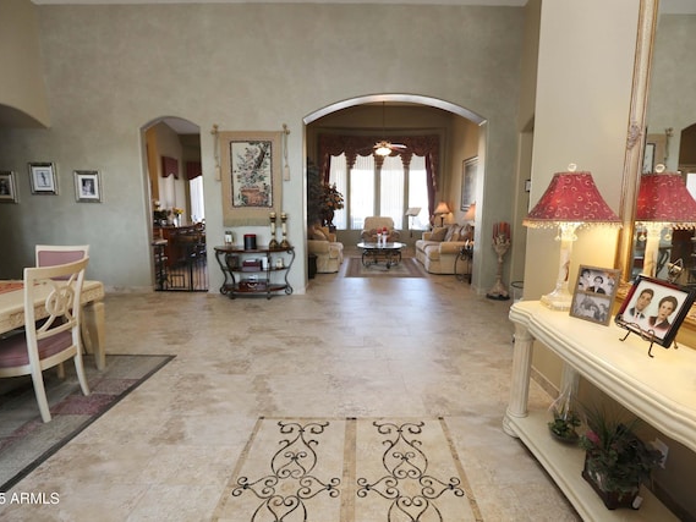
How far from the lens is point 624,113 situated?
2.05 meters

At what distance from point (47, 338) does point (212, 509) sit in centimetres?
173

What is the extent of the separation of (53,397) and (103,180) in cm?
402

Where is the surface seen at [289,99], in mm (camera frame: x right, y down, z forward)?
(-829, -2299, 5570)

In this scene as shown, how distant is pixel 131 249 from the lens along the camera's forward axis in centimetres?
605

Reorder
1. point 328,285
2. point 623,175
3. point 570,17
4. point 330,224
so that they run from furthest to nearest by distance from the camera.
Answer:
1. point 330,224
2. point 328,285
3. point 570,17
4. point 623,175

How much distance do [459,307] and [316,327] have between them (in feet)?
6.60

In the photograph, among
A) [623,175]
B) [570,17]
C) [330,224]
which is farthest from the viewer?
[330,224]

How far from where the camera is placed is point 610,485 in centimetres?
159

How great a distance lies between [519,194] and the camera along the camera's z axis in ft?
18.2

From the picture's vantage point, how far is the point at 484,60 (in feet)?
17.8

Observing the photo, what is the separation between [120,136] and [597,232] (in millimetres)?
6191

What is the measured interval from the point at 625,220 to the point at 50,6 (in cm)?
751

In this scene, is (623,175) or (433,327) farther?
(433,327)

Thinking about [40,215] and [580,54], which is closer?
[580,54]

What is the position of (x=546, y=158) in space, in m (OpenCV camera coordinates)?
(1.48, -0.77, 2.84)

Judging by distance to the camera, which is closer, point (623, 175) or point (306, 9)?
point (623, 175)

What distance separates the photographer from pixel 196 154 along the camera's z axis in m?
11.0

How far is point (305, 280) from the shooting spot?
602 cm

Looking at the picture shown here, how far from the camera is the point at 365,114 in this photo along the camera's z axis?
35.0ft

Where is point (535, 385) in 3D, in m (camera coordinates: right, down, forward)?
(1.48, 0.99, 3.01)

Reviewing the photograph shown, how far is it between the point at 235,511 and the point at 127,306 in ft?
14.2

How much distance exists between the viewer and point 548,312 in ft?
6.82
